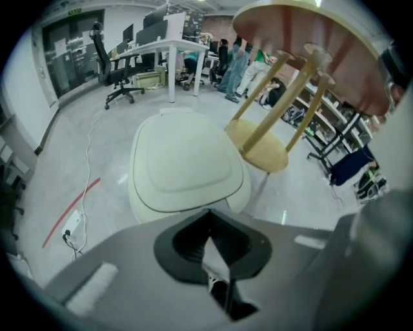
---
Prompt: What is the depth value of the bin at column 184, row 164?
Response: 149 mm.

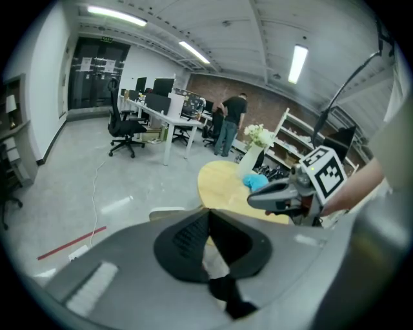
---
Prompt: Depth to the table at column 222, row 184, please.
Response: 506 mm.

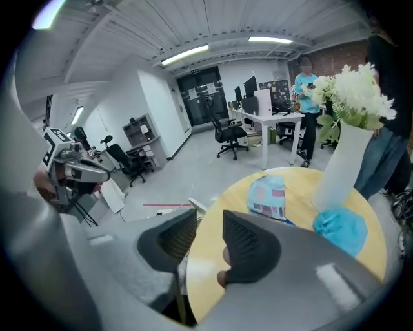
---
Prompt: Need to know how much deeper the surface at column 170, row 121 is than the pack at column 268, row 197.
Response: 2405 mm.

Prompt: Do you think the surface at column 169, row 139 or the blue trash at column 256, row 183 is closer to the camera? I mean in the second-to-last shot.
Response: The blue trash at column 256, row 183.

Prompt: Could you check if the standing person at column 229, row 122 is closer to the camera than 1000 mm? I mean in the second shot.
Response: No.

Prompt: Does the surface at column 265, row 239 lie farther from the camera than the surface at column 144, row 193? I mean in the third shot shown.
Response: No.

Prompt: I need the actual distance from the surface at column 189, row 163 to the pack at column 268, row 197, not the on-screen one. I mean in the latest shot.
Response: 1929 mm.

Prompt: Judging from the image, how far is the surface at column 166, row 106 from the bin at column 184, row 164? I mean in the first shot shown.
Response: 1197 mm.

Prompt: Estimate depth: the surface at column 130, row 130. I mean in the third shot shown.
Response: 2031 mm.

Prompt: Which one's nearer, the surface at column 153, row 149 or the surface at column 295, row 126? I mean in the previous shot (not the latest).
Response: The surface at column 153, row 149.

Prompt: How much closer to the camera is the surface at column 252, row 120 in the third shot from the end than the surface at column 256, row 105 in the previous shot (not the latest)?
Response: 1747 mm.

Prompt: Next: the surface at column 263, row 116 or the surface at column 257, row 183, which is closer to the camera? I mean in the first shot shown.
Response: The surface at column 257, row 183.

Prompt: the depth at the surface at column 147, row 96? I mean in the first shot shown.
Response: 1175 mm.

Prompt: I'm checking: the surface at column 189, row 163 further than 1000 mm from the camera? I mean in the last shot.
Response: Yes.

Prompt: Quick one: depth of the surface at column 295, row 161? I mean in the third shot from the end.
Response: 918 mm.

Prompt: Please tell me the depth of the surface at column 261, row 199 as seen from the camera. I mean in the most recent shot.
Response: 262 mm.

